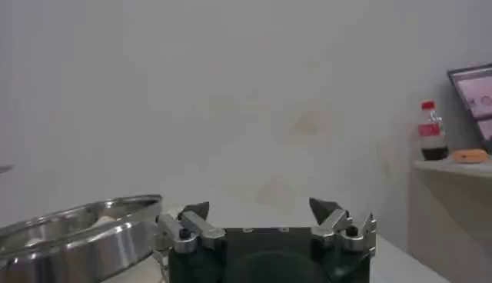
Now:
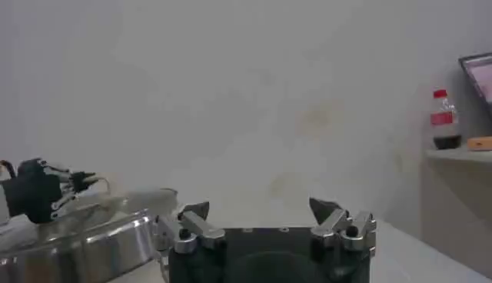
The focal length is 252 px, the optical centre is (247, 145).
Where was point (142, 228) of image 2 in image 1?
[124, 233]
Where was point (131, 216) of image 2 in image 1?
[114, 222]
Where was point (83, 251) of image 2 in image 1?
[62, 257]
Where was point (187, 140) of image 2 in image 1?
[178, 145]
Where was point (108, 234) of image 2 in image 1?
[89, 240]
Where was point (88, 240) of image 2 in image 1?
[67, 246]
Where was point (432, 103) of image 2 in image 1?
[420, 114]
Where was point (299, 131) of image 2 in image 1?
[289, 138]
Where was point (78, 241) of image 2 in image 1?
[58, 246]
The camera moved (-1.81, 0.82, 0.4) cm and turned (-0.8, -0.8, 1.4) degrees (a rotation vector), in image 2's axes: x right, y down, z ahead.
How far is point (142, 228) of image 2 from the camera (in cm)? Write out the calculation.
In image 1: (124, 233)
Lens distortion: small
Without the rotation = (124, 233) rotated by (0.8, 0.8, -1.4) degrees = (131, 231)
Parallax in x = 131 - 142 = -11 px
Pixels from centre = 131 - 247 = -116 px
Depth = (focal length * move right - pixels from centre * move ahead) / parallax = (252 * (-1.81) - (-116) * 0.4) / (-11) = (-456.12 - (-46.4)) / (-11) = -409.72 / (-11) = 37.2 cm
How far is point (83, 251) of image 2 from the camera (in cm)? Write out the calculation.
In image 1: (62, 257)
Lens distortion: small
Without the rotation = (62, 257) rotated by (0.8, 0.8, -1.4) degrees = (71, 256)
Parallax in x = 71 - 83 = -12 px
Pixels from centre = 71 - 247 = -176 px
Depth = (focal length * move right - pixels from centre * move ahead) / parallax = (252 * (-1.81) - (-176) * 0.4) / (-12) = (-456.12 - (-70.4)) / (-12) = -385.72 / (-12) = 32.1 cm
